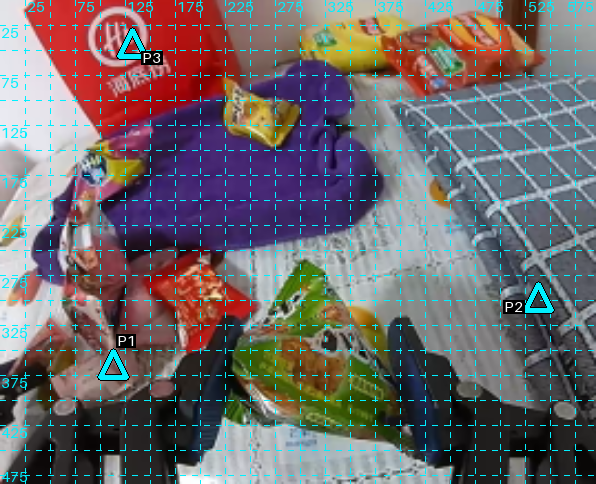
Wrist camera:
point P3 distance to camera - 0.334m
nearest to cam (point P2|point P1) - point P2
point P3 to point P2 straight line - 0.474m
